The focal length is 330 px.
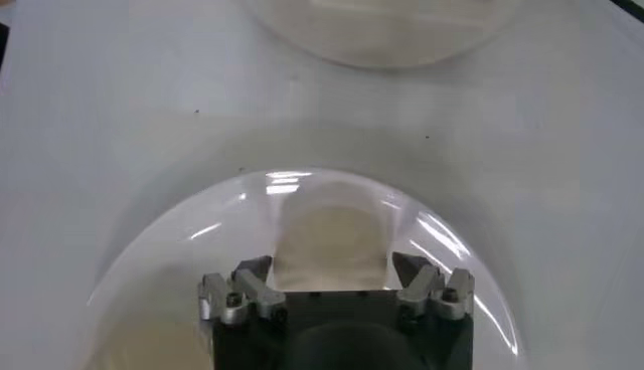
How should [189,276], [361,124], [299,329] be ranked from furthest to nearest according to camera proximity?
1. [361,124]
2. [189,276]
3. [299,329]

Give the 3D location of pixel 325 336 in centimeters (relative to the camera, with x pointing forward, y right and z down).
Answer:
(12.5, 0.0, 5.5)

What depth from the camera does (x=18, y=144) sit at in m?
0.26

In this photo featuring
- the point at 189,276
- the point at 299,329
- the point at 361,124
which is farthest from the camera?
the point at 361,124

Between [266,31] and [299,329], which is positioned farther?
[266,31]

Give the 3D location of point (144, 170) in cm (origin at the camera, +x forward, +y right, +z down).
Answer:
(26.5, -14.5, -1.5)

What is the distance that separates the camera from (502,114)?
28.9cm

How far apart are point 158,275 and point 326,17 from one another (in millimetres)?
247

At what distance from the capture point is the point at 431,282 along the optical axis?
0.17 meters

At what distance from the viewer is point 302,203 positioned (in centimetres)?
25.1

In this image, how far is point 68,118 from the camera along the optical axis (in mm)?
268

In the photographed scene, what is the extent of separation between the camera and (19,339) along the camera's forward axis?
24.3 cm

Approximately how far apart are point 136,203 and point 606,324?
0.39 m

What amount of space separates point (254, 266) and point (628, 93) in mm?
356

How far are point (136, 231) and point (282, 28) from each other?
20.6 cm

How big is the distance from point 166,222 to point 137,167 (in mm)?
62

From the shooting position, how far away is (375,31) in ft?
0.94

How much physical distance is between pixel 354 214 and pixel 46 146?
0.25 m

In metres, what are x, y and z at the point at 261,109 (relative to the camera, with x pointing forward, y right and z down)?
(0.278, -0.054, -0.066)

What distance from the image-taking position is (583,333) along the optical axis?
0.873ft

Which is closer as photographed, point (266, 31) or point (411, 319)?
point (411, 319)

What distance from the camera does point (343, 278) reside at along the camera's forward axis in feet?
0.84
